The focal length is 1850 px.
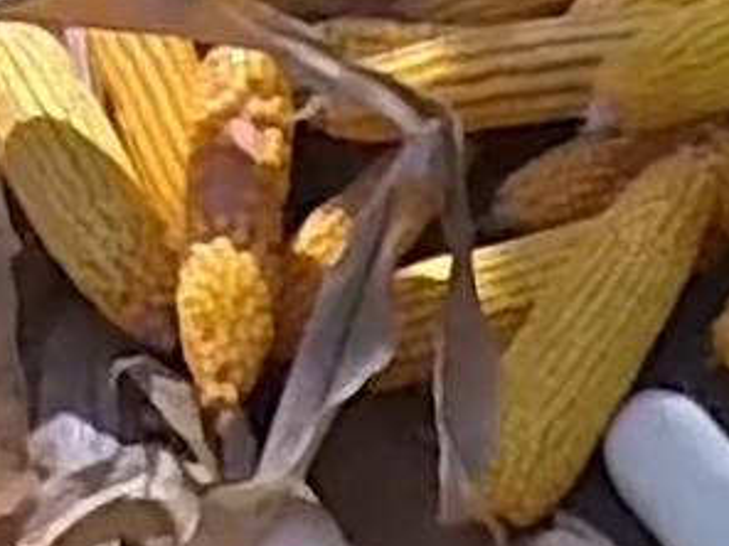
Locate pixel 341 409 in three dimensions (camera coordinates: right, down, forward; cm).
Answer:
(-1.0, 6.1, 82.3)

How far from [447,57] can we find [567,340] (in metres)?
0.157

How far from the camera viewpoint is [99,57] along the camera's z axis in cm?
95.3

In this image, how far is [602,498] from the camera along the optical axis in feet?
2.635

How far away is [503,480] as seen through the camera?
781mm

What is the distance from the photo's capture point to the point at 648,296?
2.632 feet

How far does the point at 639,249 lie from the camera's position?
803 millimetres

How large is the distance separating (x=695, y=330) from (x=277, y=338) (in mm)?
200

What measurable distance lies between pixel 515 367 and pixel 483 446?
0.046 meters

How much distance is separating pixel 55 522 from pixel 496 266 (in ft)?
0.741

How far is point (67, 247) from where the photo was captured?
864mm

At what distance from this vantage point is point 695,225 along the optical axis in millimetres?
809

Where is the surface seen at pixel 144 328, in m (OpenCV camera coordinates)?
(-0.097, 0.025, 0.827)

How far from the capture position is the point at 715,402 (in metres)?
0.835

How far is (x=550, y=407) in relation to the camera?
0.796 metres

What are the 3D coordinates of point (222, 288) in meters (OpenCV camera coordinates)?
(-0.062, 0.007, 0.812)
